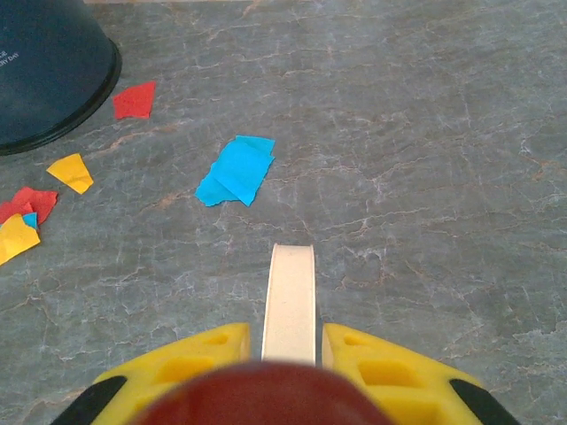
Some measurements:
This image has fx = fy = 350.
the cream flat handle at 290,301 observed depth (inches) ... 7
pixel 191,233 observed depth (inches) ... 13
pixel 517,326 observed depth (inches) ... 10
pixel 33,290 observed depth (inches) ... 13
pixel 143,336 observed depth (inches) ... 11
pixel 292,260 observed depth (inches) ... 7
